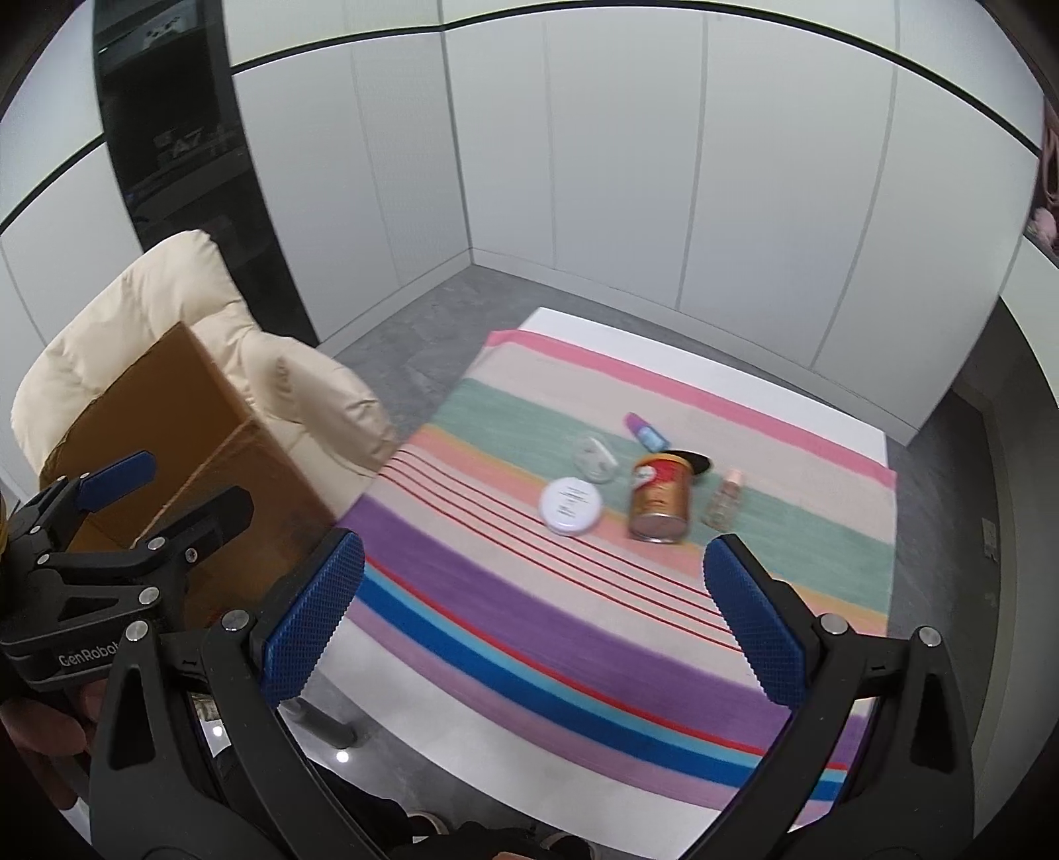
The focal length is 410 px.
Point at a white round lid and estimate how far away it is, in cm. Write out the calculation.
Position in the image: (571, 506)
Edges: (542, 517), (599, 494)
Apparent size = sqrt((599 - 542)**2 + (517 - 494)**2) = 61 px
Physical size ~ 5.7 cm
Depth = focal length * physical size / apparent size = 410 * 5.7 / 61 = 38.3 cm
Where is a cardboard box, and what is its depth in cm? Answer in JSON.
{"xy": [207, 410], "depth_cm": 42.5}
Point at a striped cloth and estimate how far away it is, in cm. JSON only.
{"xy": [594, 646], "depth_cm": 28.9}
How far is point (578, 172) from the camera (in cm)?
108.8
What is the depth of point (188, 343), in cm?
36.4
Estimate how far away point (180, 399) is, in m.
0.381
